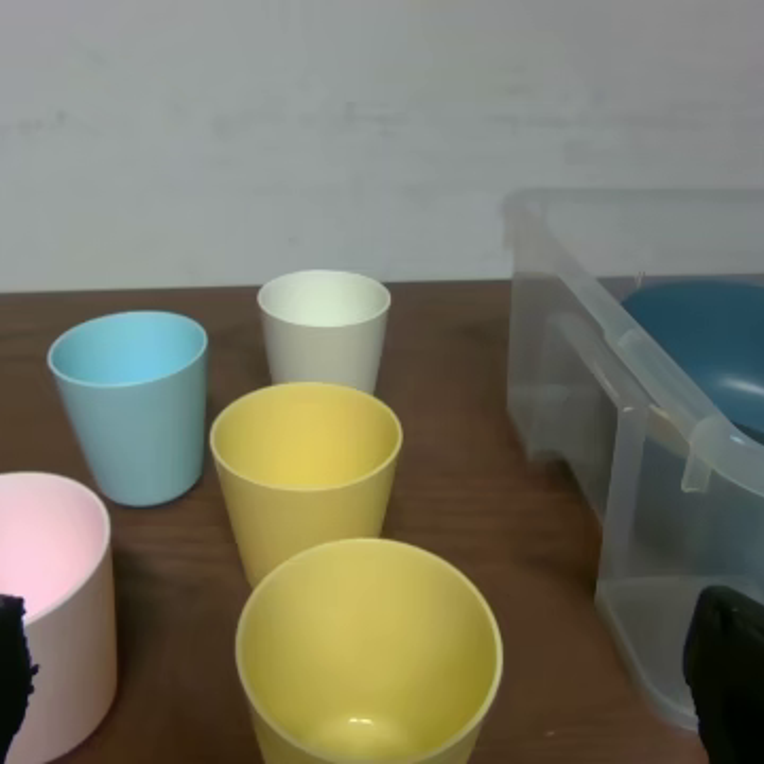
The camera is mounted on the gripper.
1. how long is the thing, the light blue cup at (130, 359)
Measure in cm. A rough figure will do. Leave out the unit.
10
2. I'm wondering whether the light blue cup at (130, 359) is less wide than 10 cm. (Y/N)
Y
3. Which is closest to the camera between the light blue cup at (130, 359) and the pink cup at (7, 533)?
pink cup
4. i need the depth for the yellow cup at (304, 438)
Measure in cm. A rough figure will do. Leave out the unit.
32
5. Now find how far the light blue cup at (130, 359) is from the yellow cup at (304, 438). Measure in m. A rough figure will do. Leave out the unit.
0.11
